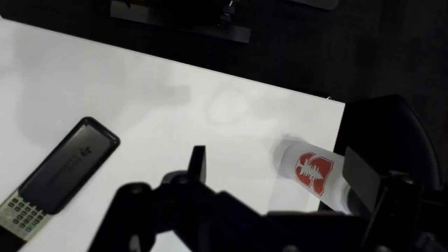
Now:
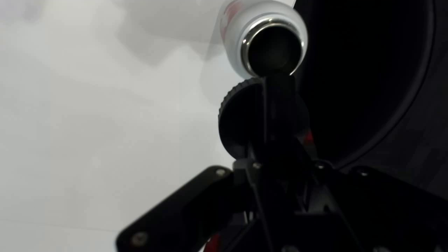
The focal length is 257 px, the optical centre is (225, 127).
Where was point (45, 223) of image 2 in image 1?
out of view
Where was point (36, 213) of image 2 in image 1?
out of view
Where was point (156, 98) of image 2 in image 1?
hidden
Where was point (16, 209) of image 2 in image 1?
out of view
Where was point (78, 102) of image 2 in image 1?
[164, 240]
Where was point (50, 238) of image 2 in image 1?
out of view
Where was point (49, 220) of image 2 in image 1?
out of view
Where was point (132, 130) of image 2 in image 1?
out of view
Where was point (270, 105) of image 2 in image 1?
moved
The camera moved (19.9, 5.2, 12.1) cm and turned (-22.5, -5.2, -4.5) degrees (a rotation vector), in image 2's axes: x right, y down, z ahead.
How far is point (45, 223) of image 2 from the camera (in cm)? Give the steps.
Same point in image 1: out of view, so can't triangulate
Estimated depth: about 66.7 cm
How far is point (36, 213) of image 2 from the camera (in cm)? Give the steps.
Same point in image 1: out of view, so can't triangulate
Estimated depth: about 64.7 cm
